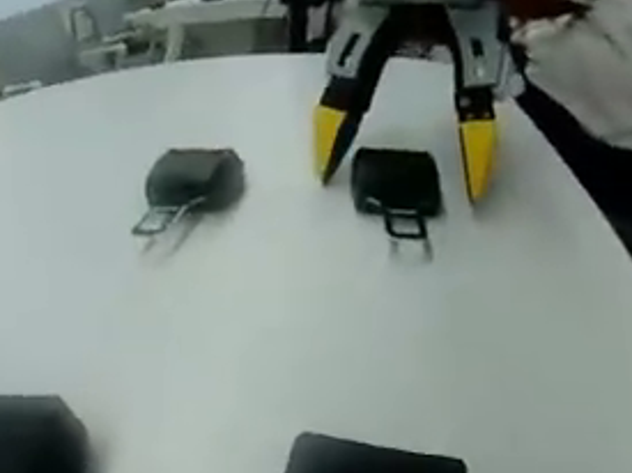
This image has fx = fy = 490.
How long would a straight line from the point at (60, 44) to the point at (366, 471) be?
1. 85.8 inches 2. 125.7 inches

2.

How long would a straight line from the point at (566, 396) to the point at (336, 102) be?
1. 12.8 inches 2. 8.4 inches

2.

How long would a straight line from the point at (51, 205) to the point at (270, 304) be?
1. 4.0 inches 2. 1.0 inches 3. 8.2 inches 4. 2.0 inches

3.

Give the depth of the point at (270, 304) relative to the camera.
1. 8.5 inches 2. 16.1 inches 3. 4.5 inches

1.

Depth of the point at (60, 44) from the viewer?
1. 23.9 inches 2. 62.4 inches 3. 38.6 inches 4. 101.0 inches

4.

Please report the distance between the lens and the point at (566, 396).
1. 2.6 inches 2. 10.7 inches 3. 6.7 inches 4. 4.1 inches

3.

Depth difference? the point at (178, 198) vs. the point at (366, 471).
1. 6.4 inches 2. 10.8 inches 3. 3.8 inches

1.

